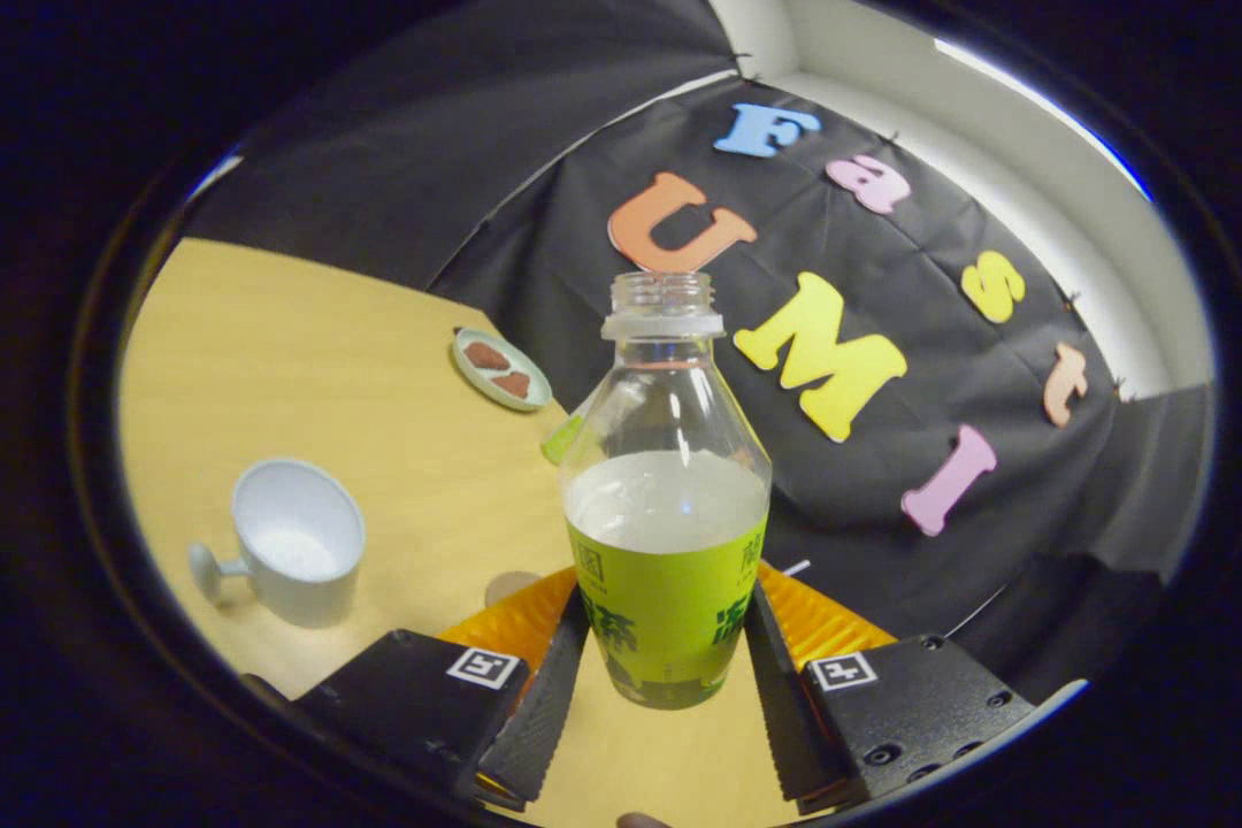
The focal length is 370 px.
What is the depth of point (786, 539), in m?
0.739
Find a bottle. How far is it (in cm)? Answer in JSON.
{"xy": [665, 464], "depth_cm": 8.9}
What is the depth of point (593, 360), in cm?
77.0
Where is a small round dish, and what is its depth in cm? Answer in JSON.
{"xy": [481, 375], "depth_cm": 49.0}
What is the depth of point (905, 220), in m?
0.684
